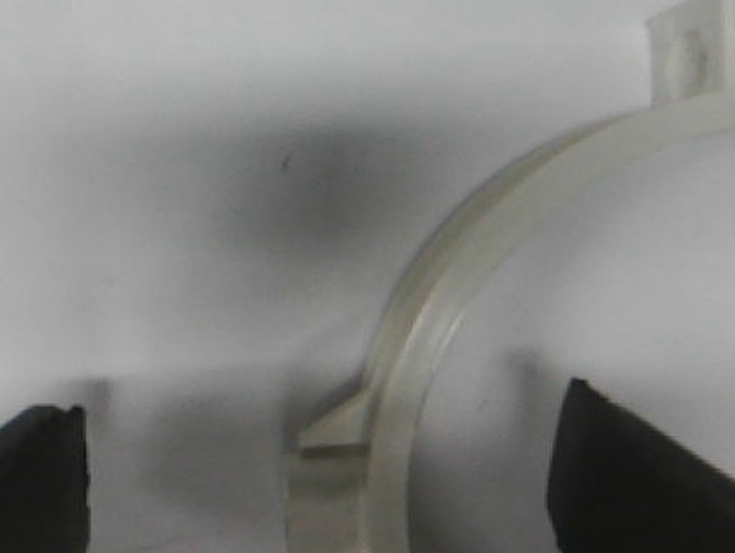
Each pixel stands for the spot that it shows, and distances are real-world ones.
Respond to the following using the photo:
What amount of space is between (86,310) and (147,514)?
0.033 metres

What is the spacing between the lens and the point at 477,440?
0.140 metres

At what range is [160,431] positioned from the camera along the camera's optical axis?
0.132 m

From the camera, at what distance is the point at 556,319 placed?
141mm

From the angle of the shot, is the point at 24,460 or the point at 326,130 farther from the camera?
the point at 326,130

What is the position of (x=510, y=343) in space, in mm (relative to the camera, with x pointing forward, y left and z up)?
(140, -23, -11)

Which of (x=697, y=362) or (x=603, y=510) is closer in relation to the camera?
(x=603, y=510)

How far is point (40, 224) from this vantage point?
127 millimetres

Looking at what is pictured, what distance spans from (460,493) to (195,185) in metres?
0.066

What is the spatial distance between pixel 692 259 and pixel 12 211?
0.110 meters

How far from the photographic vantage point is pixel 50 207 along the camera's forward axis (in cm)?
12.7

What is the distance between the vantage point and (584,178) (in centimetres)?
12.3

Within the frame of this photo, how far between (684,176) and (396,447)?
66mm

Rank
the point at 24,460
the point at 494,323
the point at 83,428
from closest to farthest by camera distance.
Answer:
the point at 24,460, the point at 83,428, the point at 494,323

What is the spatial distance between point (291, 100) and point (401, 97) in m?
0.018

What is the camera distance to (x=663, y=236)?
5.64 inches

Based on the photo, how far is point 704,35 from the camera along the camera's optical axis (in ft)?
0.441

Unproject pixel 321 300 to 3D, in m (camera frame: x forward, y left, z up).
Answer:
(0.135, 0.007, -0.004)

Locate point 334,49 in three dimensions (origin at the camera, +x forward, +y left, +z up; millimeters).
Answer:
(132, 5, 36)

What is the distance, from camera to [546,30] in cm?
13.7

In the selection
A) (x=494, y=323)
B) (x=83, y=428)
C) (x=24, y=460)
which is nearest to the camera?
(x=24, y=460)

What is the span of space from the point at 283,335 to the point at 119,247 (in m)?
0.029

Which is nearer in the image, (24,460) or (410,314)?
(24,460)
